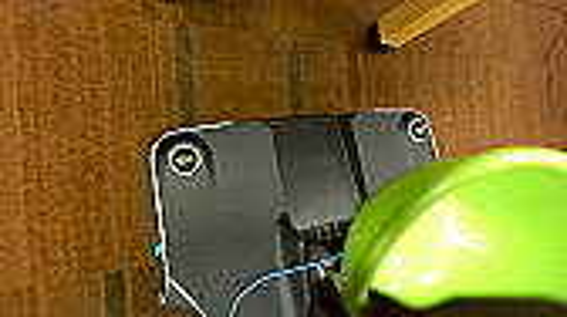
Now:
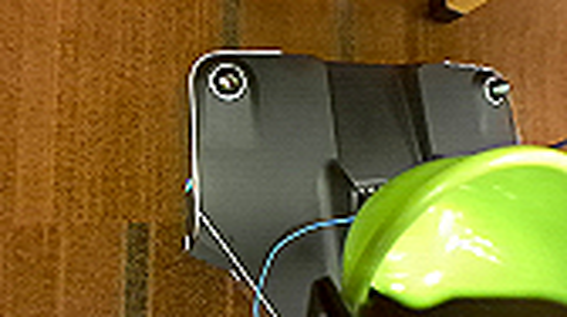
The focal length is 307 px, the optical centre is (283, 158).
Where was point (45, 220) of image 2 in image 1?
[23, 283]
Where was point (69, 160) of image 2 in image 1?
[39, 223]
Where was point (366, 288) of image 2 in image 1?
on the gripper
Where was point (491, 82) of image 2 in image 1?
[413, 124]
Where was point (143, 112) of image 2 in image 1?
[108, 169]
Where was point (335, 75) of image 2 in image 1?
[282, 131]
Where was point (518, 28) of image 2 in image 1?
[446, 50]
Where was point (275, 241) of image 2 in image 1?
[237, 292]
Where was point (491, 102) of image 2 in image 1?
[414, 140]
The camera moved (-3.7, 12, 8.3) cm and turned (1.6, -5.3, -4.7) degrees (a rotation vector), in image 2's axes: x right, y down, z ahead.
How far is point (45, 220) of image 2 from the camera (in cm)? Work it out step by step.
Match in image 1: (23, 283)
Lens distortion: small
Without the rotation = (23, 283) rotated by (-1.6, 5.3, 4.7) degrees = (57, 264)
Parallax in y = 264 - 220 = 44 px
Pixels from centre = 264 - 158 = 106 px
Depth = (focal length × move down - pixels from centre × move ahead) / parallax = (307 × 12 - 106 × 8.3) / 44 = (3684 - 879.8) / 44 = 2804.2 / 44 = 63.7 cm
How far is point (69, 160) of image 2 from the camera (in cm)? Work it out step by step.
Match in image 1: (39, 223)
Lens distortion: small
Without the rotation = (39, 223) rotated by (-1.6, 5.3, 4.7) degrees = (77, 210)
Parallax in y = 210 - 160 = 50 px
Pixels from centre = 210 - 158 = 52 px
Depth = (focal length × move down - pixels from centre × move ahead) / parallax = (307 × 12 - 52 × 8.3) / 50 = (3684 - 431.6) / 50 = 3252.4 / 50 = 65.0 cm
